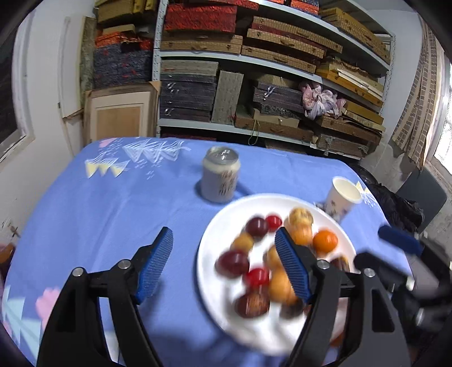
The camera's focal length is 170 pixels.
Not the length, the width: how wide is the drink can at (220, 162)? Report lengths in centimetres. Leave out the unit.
5.9

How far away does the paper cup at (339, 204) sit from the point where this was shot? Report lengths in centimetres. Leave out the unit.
26.8

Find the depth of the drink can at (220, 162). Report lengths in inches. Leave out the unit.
10.7

